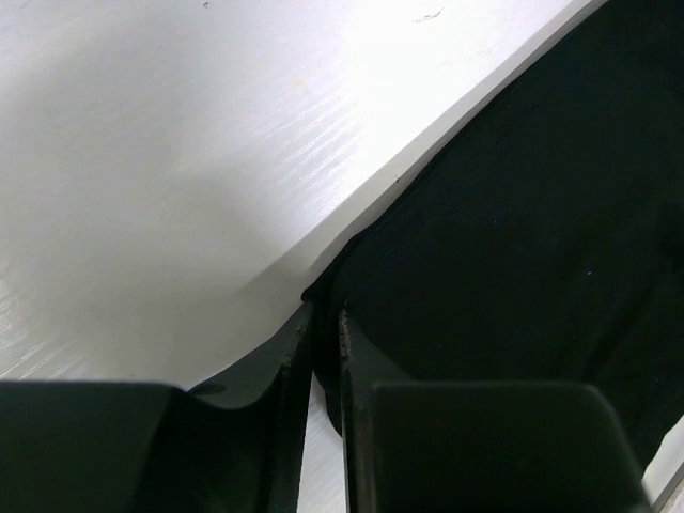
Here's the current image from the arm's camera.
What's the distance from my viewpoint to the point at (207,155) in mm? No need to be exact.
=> 121 millimetres.
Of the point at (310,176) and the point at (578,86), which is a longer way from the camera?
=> The point at (578,86).
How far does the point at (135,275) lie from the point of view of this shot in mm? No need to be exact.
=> 119 millimetres.
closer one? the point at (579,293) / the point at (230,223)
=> The point at (230,223).
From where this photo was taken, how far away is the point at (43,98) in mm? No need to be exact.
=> 99 millimetres.
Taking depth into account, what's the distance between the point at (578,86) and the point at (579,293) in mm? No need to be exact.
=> 106 millimetres.
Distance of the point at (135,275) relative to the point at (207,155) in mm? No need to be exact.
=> 40 millimetres.
